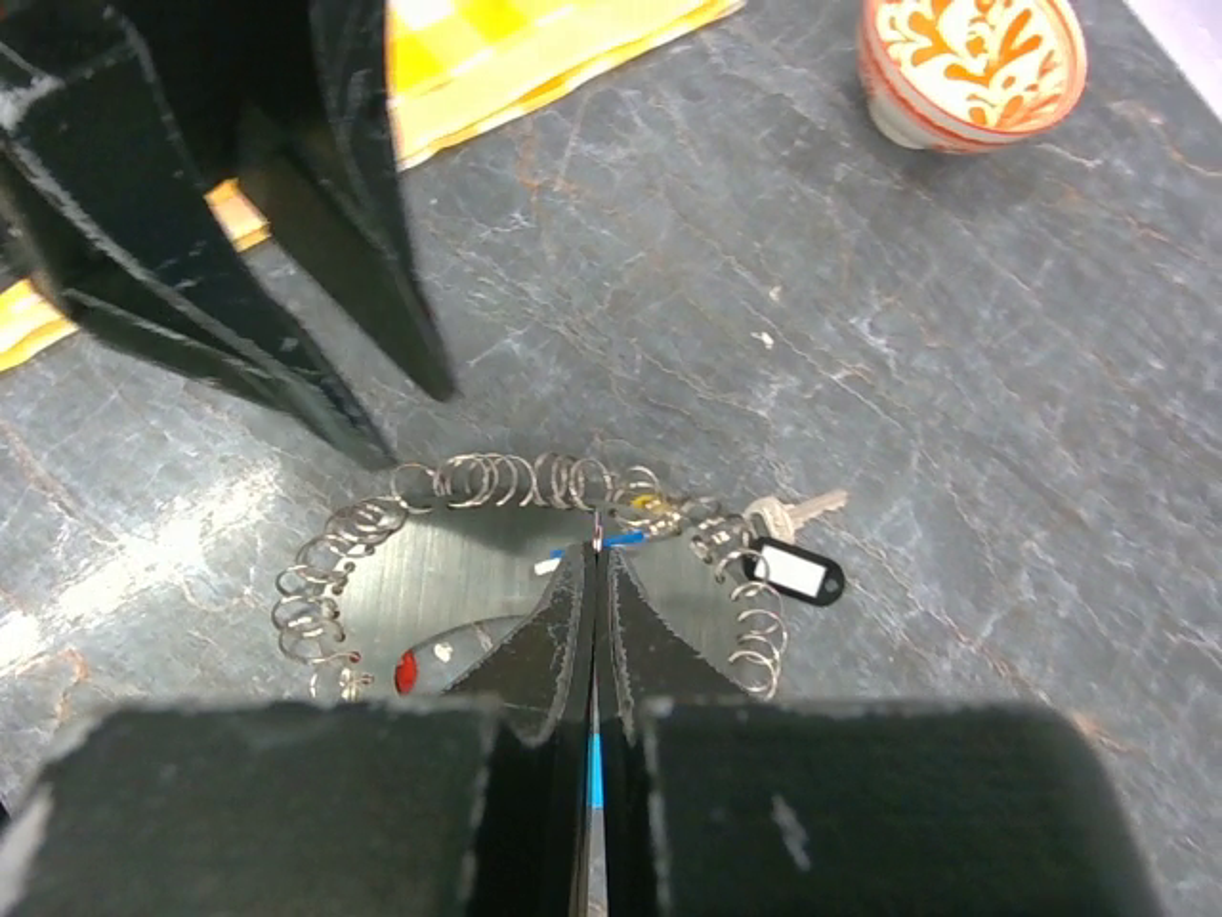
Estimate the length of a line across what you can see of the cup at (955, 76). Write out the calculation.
Real size ≈ 10.9 cm
Edges: (862, 76), (1085, 76)
Size in pixels = 1085 − 862 = 223 px
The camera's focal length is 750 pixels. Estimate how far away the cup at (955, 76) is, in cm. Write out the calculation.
Distance from the camera = focal length × real size / size in pixels = 750 × 10.9 / 223 = 36.7 cm
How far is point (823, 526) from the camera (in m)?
0.34
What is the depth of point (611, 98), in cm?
37.1
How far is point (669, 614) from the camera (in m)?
0.32
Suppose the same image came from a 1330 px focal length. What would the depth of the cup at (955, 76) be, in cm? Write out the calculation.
Distance from the camera = focal length × real size / size in pixels = 1330 × 10.9 / 223 = 65.0 cm
